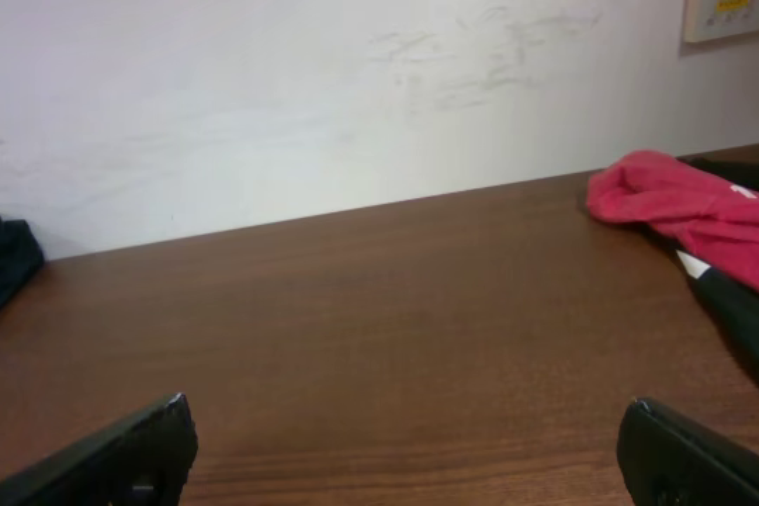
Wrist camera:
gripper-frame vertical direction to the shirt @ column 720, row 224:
Down
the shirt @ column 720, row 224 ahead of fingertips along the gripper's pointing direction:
28.5 centimeters
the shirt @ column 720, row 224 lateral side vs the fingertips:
Right
